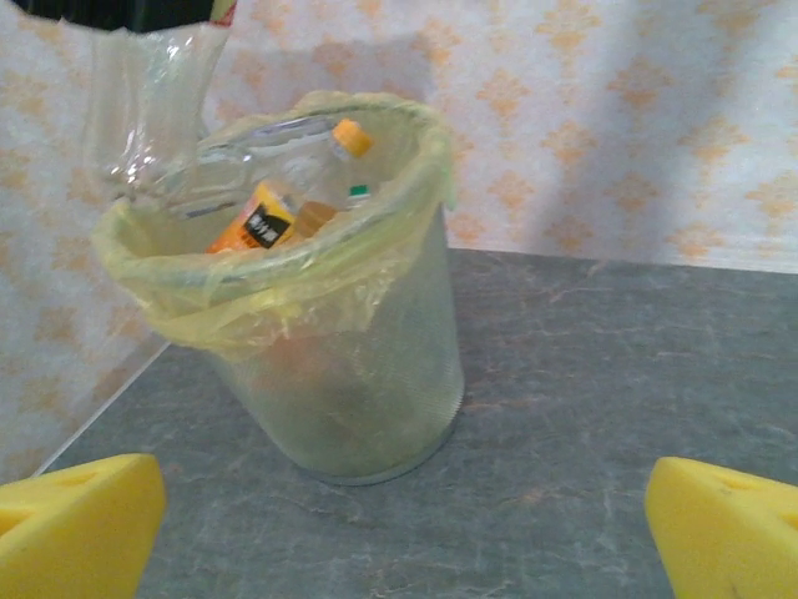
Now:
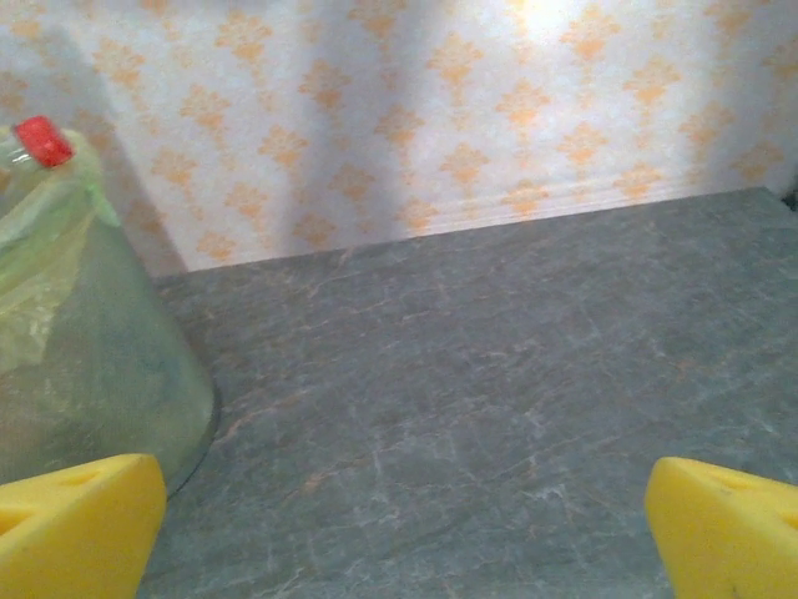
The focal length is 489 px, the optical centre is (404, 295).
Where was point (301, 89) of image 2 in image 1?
[609, 86]
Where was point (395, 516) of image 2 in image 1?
[622, 570]
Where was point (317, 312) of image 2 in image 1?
[558, 320]
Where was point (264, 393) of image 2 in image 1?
[493, 388]
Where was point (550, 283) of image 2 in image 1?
out of view
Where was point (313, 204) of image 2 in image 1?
[579, 207]
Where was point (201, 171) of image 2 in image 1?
[476, 154]
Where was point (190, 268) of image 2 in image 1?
hidden
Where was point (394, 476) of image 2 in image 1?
[627, 525]
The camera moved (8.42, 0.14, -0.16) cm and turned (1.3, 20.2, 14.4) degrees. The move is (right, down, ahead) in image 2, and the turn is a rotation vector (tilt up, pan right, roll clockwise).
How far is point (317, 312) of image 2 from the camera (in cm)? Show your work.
Same point in image 1: (558, 320)
Lens distortion: small
Corrected for the turn = (558, 320) rotated by (-1.3, -20.2, -14.4) degrees = (385, 314)
Parallax in x = 385 - 317 = 68 px
Pixels from centre = 385 - 404 = -19 px
Depth = (focal length * move right - pixels from centre * move ahead) / parallax = (489 * 8.42 - (-19) * (-0.16)) / 68 = (4117.38 - 3.04) / 68 = 4114.34 / 68 = 60.5 cm
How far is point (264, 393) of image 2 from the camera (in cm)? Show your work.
Same point in image 1: (493, 388)
Lens distortion: small
Corrected for the turn = (493, 388) rotated by (-1.3, -20.2, -14.4) degrees = (342, 395)
Parallax in x = 342 - 264 = 78 px
Pixels from centre = 342 - 404 = -62 px
Depth = (focal length * move right - pixels from centre * move ahead) / parallax = (489 * 8.42 - (-62) * (-0.16)) / 78 = (4117.38 - 9.92) / 78 = 4107.46 / 78 = 52.7 cm
